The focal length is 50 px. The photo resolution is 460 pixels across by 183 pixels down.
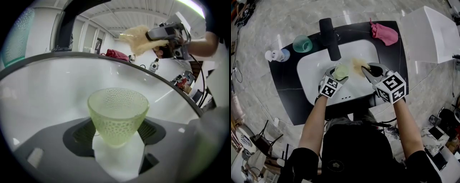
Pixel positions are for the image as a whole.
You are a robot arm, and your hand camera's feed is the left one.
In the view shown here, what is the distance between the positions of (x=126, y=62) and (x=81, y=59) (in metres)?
0.190

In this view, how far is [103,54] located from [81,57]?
19.7cm

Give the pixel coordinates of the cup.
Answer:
(117, 112)

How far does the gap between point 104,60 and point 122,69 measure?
0.087m

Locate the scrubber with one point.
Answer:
(139, 37)

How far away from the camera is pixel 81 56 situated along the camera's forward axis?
0.114 meters

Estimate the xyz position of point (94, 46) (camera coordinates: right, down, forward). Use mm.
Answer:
(-1463, -3072, 2959)

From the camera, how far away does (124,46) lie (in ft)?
12.237

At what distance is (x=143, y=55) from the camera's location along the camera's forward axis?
129.37 inches

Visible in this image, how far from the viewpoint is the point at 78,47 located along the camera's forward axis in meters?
2.147

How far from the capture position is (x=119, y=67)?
233mm

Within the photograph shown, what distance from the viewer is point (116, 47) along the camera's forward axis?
401.4 centimetres

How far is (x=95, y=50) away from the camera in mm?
3488

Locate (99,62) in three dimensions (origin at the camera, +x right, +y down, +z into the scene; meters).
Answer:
(-0.059, -0.103, 0.173)

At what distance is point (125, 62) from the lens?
0.767ft
